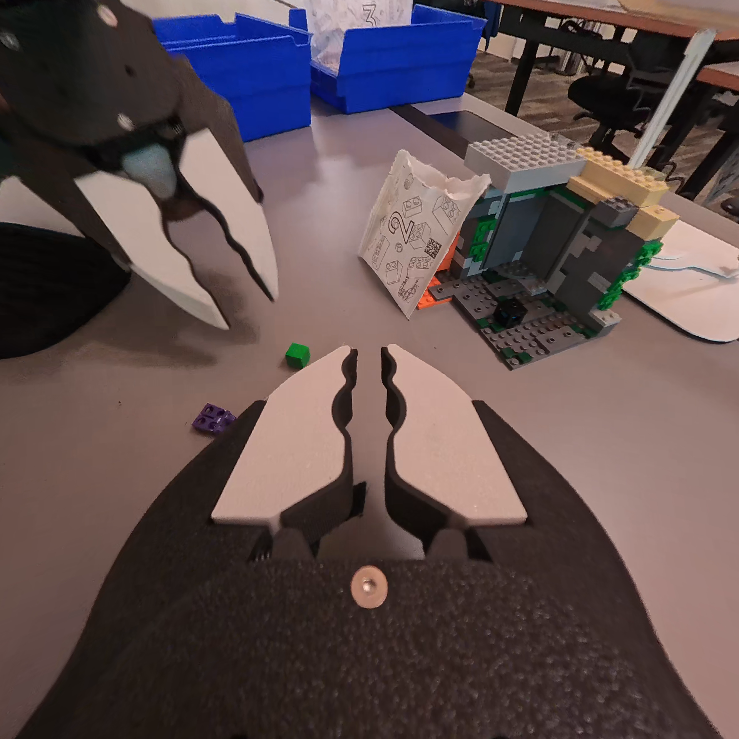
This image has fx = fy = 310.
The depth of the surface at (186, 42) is 18.9 in.
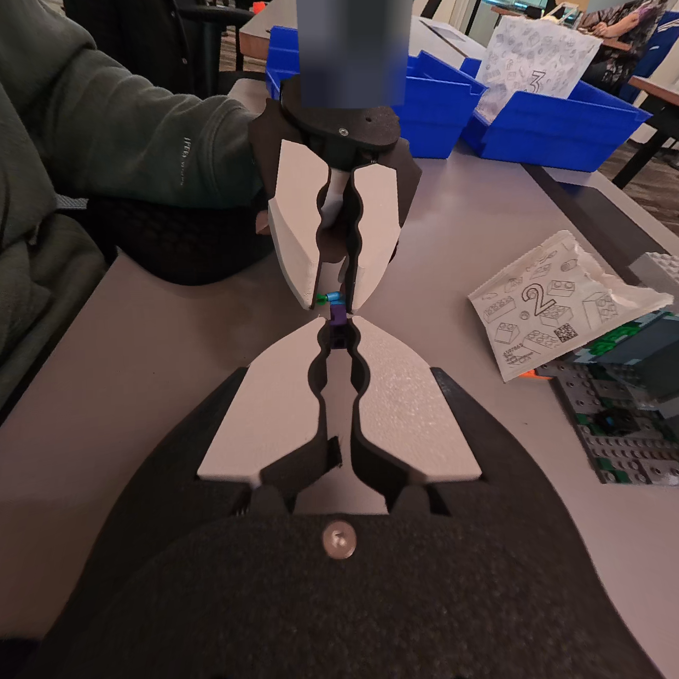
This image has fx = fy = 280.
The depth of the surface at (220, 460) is 2.6 in.
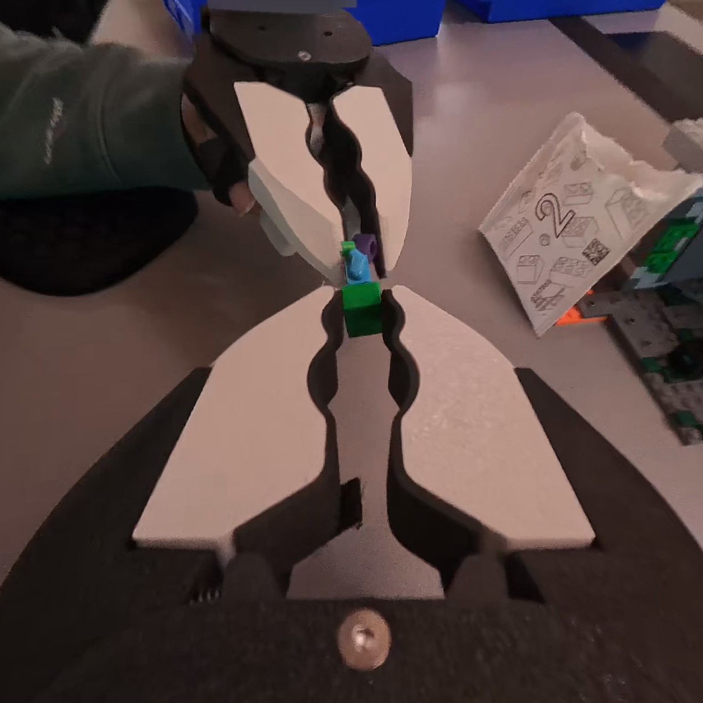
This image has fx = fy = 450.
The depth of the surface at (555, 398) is 3.4 in.
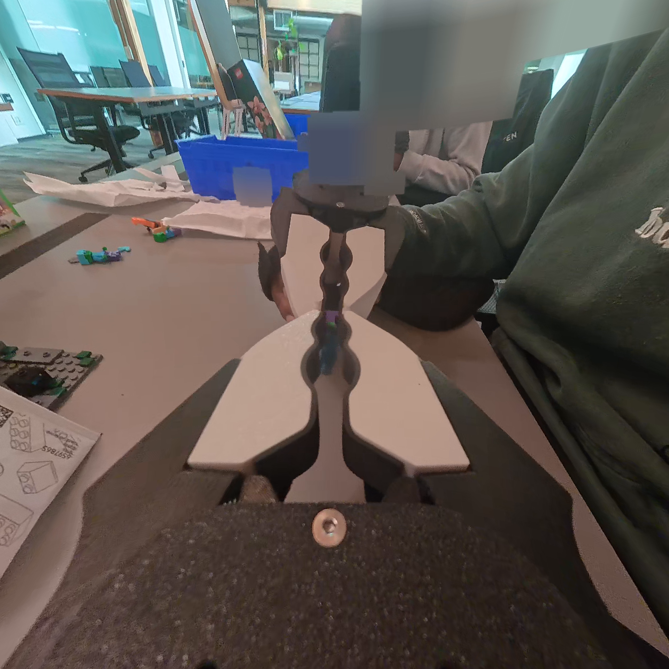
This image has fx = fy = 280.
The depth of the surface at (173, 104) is 117.6 in.
